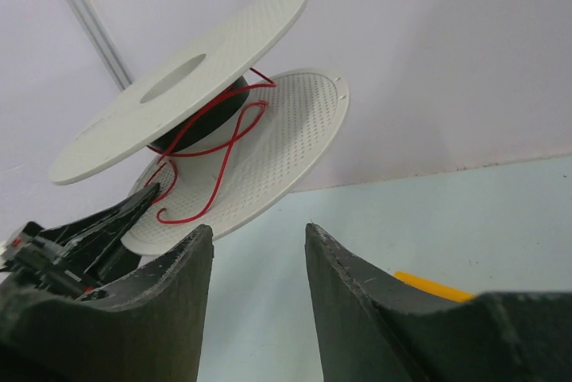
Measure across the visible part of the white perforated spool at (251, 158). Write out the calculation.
Real size ≈ 17.6 cm
Edges: (142, 254), (342, 78)
Size in the image = √((342 − 142)² + (254 − 78)²) = 266 px
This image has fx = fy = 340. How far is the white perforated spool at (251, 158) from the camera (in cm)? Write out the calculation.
Depth = focal length × real size / size in the image = 340 × 17.6 / 266 = 22.5 cm
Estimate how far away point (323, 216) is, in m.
0.687
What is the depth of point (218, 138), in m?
0.249
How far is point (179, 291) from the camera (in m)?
0.089
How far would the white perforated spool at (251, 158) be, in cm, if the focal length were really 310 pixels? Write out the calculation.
Depth = focal length × real size / size in the image = 310 × 17.6 / 266 = 20.5 cm
